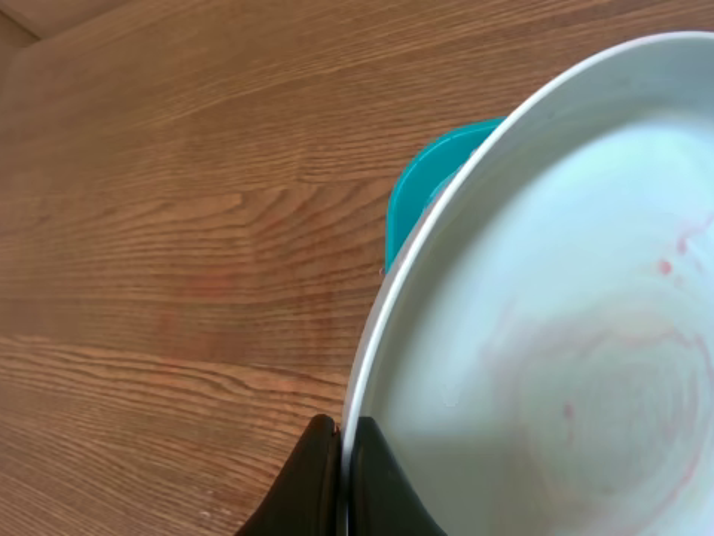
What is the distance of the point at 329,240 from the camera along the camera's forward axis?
0.30 metres

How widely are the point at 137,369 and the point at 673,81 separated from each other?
0.35 m

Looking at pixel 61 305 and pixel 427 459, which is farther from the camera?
pixel 61 305

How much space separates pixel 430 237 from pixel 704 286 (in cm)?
8.8

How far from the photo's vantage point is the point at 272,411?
28.5cm

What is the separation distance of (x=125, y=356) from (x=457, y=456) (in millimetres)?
321

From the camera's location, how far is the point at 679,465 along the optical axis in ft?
0.44

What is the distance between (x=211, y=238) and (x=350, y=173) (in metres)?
0.12

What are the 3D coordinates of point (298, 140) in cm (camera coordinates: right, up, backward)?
(-4.2, 8.9, -33.9)

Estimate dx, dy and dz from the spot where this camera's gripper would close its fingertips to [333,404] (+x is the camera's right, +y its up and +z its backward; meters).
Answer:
(-0.009, -0.042, -0.174)

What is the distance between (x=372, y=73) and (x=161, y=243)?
20.6 cm

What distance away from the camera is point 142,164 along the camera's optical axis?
42.1 cm

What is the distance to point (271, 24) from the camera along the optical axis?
391mm

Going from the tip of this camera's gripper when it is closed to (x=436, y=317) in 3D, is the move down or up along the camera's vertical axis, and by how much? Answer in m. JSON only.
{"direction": "up", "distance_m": 0.024}

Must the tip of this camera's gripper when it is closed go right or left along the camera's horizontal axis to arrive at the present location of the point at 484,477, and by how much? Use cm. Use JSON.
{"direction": "right", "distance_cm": 3.3}

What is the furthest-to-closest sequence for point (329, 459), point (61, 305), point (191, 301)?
point (61, 305) > point (191, 301) > point (329, 459)

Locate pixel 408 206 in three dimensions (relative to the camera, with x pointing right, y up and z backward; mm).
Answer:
(28, 34, -269)

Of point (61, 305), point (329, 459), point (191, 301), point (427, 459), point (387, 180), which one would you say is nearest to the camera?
point (329, 459)

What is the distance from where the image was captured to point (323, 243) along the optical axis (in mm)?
304

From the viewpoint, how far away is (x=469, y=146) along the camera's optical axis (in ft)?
0.86

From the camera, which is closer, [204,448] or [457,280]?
[457,280]

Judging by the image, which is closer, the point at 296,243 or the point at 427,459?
the point at 427,459

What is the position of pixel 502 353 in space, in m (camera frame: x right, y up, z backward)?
(0.033, -0.019, -0.110)

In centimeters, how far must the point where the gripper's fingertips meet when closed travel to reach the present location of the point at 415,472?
2.0

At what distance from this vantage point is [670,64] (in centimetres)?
10.4

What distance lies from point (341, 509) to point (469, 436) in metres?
0.04

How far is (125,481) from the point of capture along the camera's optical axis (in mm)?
323
